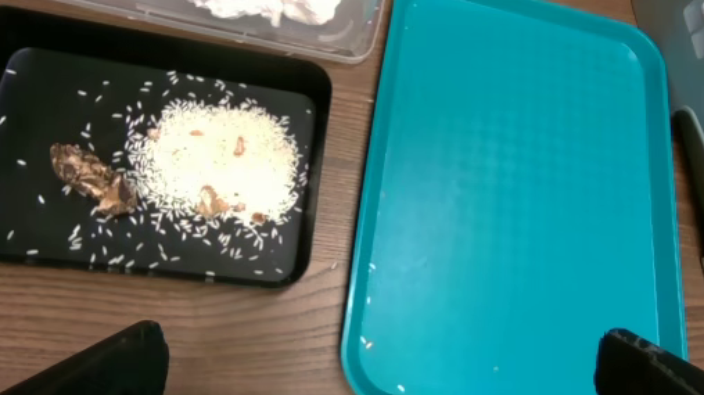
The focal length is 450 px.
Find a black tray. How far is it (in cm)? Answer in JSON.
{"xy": [64, 53], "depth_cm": 36.4}
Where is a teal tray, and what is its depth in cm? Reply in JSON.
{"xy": [516, 236], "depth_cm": 40.4}
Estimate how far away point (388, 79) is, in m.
0.417
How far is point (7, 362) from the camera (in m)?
0.301
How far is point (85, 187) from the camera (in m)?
0.325
